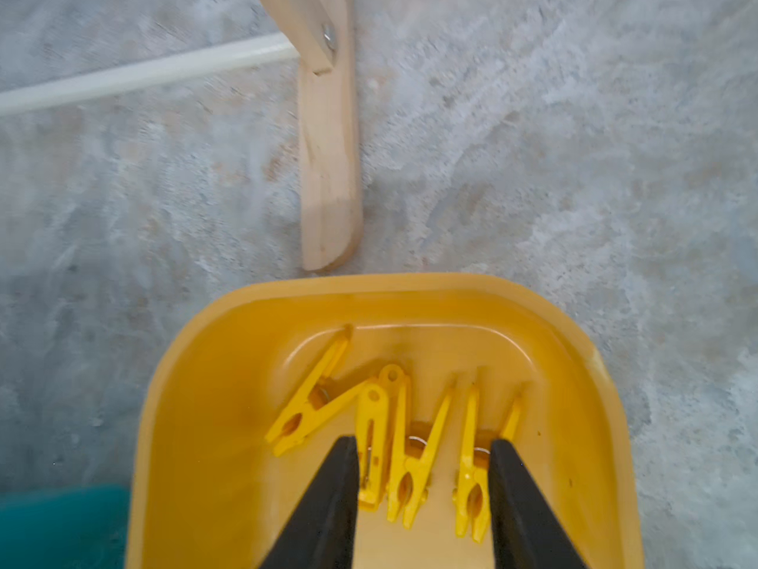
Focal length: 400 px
left or right to line up w/ the dropped clothespin at pixel (471, 493)?
Answer:
Right.
Robot: what's my move to the teal basket at pixel (40, 538) in my own frame, on all axes?
Answer:
0.153 m to the left, 0.080 m down, 0.024 m forward.
Distance and direction, both horizontal and vertical, from the gripper's aim to the yellow tray at pixel (216, 493)?
Answer:
0.091 m to the left, 0.077 m down.
How far to the side of the end effector does the yellow clothespin at pixel (412, 457) lie?
Answer:
0.010 m to the left.
